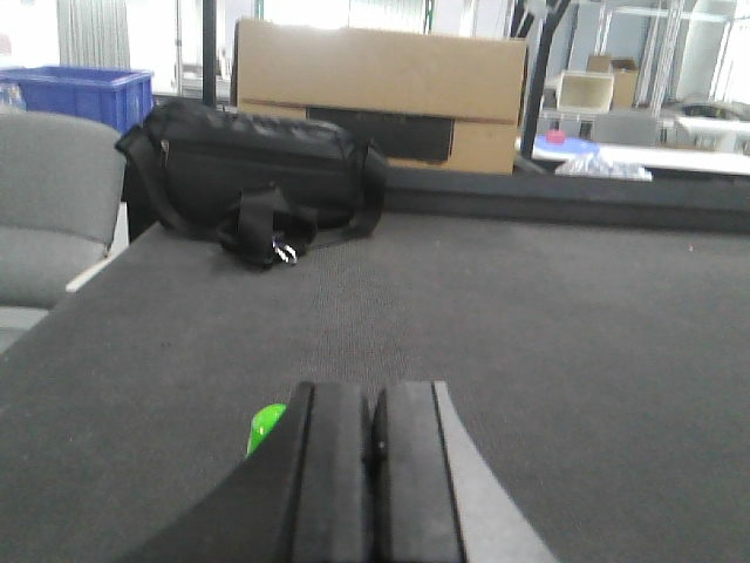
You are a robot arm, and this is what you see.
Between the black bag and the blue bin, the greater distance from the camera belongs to the blue bin.
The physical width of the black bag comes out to 12.8 in.
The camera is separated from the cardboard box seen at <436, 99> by 35.8 in.
